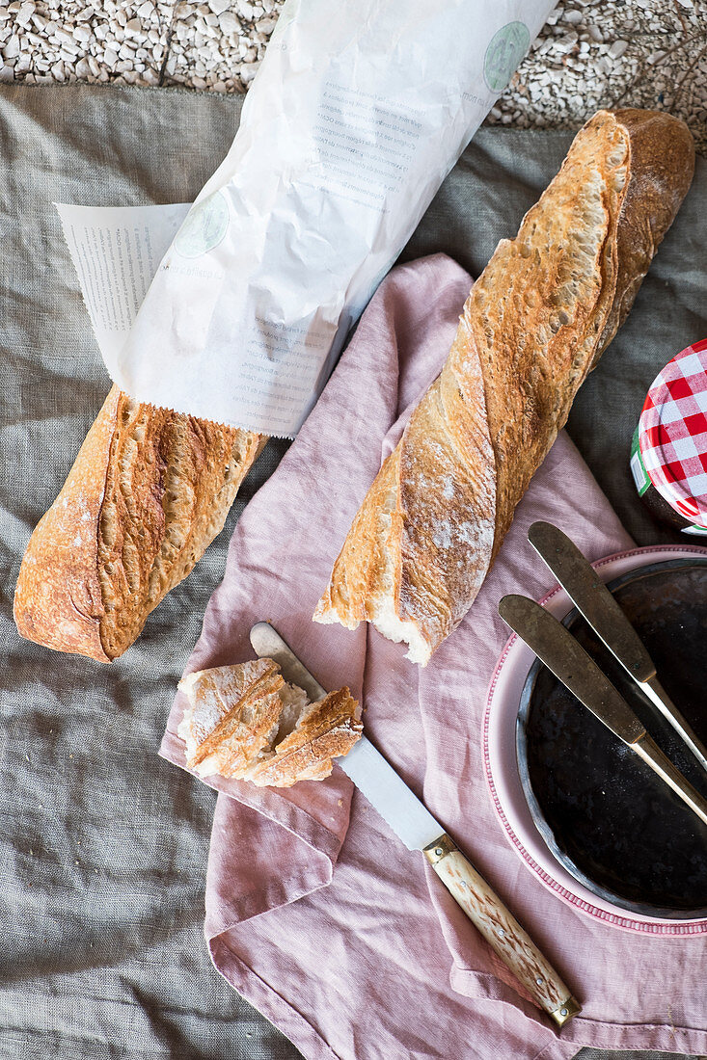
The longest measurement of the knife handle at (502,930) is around 98 mm.
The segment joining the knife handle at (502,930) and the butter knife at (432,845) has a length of 47 mm.
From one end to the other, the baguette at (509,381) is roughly 248 mm.
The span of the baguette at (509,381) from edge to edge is 56 mm.
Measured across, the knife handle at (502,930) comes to 15 mm.
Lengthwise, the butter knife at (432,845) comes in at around 223 mm.
